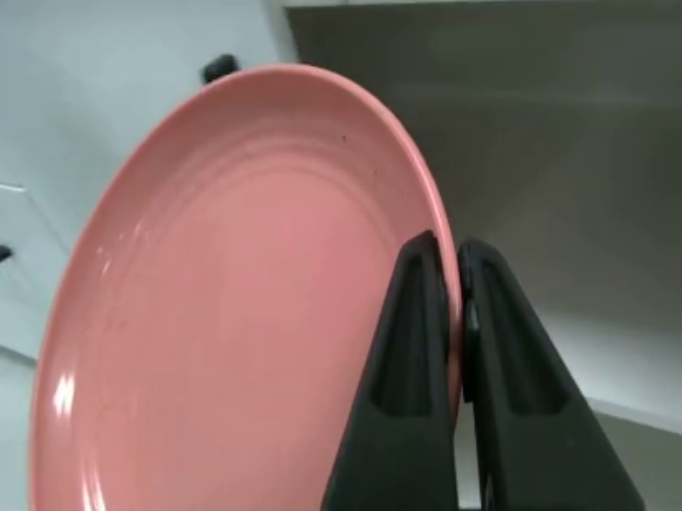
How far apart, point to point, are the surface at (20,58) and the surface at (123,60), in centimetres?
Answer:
About 12.8 centimetres, straight-line.
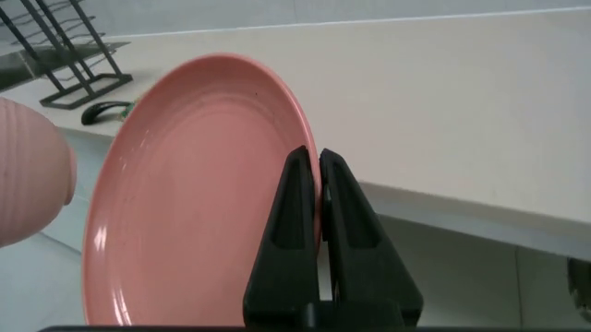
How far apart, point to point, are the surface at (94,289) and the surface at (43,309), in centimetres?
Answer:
About 137.9 centimetres, straight-line.
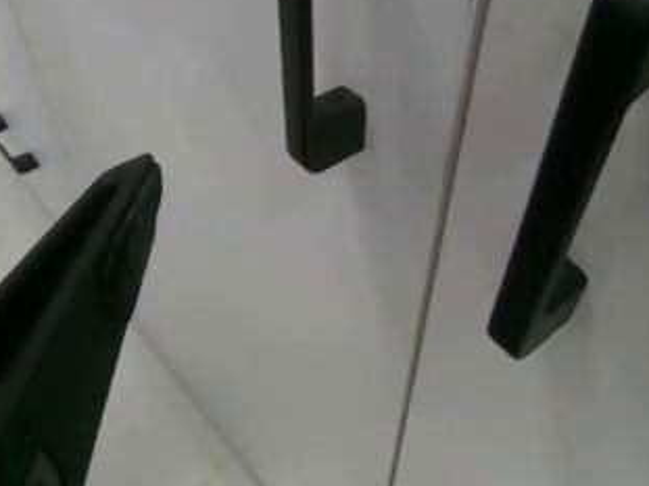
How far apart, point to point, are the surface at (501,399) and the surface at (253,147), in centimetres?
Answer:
About 13.9 centimetres, straight-line.
